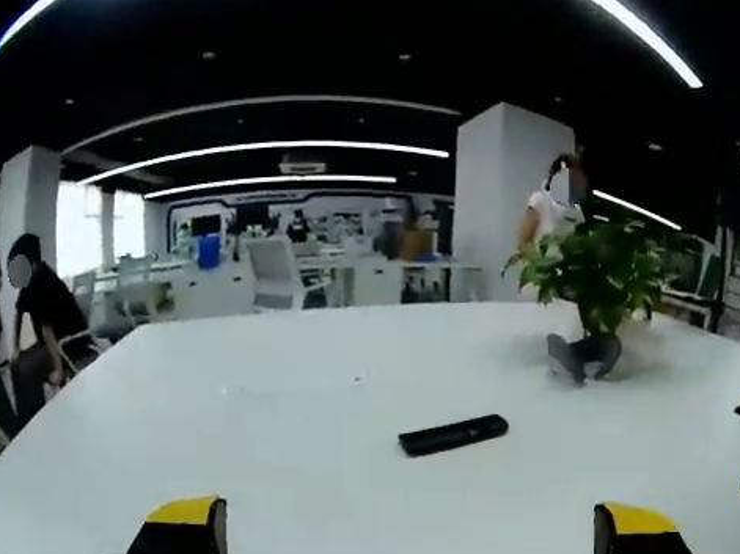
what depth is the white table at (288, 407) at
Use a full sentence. Seen from the camera, the white table at (288, 407) lies at a depth of 0.46 m.
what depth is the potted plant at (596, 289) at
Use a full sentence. Seen from the camera, the potted plant at (596, 289) lies at a depth of 0.57 m.
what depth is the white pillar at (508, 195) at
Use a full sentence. Seen from the camera, the white pillar at (508, 195) lies at a depth of 2.83 m.
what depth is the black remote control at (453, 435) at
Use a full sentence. Seen from the camera, the black remote control at (453, 435) lies at a depth of 0.36 m.
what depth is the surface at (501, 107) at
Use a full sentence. Seen from the camera, the surface at (501, 107) lies at a depth of 2.71 m.
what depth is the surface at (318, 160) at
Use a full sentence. Seen from the camera, the surface at (318, 160) lies at a depth of 5.54 m.
